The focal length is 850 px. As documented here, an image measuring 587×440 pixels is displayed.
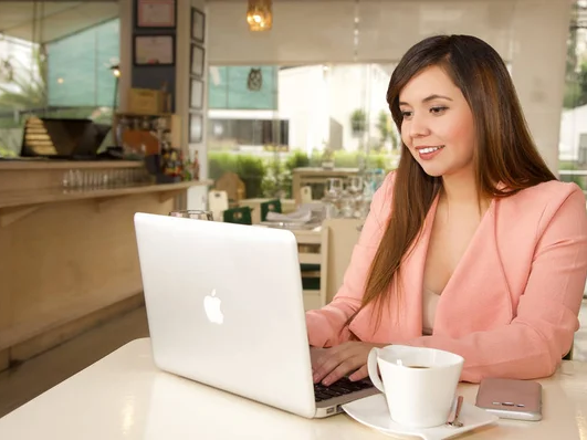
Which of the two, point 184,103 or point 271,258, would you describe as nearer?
point 271,258

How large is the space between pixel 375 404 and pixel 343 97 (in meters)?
9.27

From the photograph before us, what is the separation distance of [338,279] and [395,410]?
2.66 meters

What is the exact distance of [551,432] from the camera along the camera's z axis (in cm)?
116

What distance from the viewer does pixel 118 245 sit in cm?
659

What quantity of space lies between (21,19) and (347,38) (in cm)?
424

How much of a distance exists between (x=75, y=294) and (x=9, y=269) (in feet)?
3.18

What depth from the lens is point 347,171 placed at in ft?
34.1

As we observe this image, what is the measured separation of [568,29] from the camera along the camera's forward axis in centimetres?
912

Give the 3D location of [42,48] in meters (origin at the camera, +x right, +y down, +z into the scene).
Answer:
(-3.23, -2.21, 10.92)

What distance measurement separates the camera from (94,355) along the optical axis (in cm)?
501

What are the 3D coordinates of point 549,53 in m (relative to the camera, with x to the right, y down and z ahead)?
(2.79, -1.81, 9.31)

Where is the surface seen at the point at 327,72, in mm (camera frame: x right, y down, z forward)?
(411, -1772, 10225)

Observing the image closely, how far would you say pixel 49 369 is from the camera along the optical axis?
4693mm

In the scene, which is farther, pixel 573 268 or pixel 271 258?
pixel 573 268

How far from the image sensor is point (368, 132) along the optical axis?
1034 centimetres

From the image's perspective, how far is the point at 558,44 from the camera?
30.3ft

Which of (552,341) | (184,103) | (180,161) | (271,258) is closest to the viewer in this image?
(271,258)

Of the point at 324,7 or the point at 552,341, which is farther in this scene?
the point at 324,7

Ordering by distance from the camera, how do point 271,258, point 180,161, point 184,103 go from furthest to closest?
point 184,103, point 180,161, point 271,258

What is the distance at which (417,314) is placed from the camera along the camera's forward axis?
1700 mm

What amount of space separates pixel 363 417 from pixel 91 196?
442cm

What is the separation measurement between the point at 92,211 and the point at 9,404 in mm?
2208
